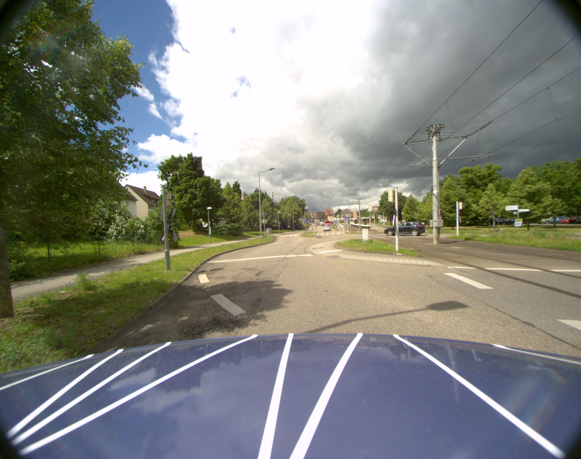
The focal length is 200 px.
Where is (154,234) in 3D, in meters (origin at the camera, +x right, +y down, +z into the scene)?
(-10.22, 0.21, 15.23)

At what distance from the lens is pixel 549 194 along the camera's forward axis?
28.9 metres

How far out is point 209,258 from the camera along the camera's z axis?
12329 mm

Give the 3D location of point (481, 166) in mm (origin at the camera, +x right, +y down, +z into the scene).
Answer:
(41730, -14330, 44803)

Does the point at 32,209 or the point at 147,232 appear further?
the point at 147,232

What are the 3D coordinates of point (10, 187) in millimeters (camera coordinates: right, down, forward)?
(-4529, -715, 3284)

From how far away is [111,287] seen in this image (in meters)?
5.39

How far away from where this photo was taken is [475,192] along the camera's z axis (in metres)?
39.6

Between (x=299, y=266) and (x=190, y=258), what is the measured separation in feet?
22.1

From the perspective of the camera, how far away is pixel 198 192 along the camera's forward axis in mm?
26684

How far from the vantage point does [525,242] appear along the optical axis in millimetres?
11928

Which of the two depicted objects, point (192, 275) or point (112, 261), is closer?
point (192, 275)

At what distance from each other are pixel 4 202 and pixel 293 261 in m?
8.52

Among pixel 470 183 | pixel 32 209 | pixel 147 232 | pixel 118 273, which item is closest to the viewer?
pixel 32 209

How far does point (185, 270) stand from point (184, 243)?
15.0m

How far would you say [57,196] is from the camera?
3.39m

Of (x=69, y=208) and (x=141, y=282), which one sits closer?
(x=69, y=208)

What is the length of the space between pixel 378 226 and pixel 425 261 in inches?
1940

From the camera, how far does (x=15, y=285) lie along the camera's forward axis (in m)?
6.09

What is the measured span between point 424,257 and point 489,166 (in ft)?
166

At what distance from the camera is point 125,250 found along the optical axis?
1197 cm

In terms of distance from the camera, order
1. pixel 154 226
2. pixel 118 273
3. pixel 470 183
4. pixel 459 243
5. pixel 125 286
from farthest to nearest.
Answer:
pixel 470 183
pixel 154 226
pixel 459 243
pixel 118 273
pixel 125 286

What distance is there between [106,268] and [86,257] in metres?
2.65
